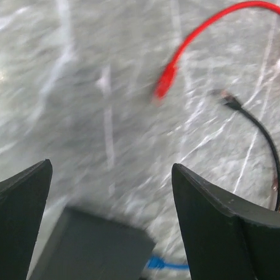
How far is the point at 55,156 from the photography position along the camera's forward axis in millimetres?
212

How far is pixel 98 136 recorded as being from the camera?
22.6cm

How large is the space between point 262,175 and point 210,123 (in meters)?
0.124

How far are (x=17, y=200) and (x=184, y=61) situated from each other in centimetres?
21.2

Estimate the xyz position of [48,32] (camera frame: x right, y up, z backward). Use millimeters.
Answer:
(-75, 88, -190)

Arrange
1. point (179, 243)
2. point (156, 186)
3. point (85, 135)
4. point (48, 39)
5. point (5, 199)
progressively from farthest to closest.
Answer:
point (179, 243), point (156, 186), point (85, 135), point (48, 39), point (5, 199)

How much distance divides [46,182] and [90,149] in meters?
0.090

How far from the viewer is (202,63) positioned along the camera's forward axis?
264 mm

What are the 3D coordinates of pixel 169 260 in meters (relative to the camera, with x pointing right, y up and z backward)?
(0.036, -0.147, -0.297)

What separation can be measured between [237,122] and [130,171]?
0.492 feet

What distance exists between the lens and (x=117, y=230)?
0.747 feet

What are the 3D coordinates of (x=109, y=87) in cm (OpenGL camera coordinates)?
(-2.9, 4.9, -22.2)

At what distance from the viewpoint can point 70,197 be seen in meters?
0.226

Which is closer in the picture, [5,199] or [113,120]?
[5,199]

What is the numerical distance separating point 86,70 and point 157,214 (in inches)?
6.84

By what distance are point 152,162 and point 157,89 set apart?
76 mm

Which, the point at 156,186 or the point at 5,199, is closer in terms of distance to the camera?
the point at 5,199

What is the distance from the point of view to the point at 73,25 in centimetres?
19.8

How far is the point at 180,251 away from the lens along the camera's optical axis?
0.302 meters

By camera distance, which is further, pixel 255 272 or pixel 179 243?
pixel 179 243

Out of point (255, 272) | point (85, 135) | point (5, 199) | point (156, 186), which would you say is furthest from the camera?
point (156, 186)

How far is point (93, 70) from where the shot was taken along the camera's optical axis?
21.3cm

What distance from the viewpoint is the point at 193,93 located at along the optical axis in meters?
0.266
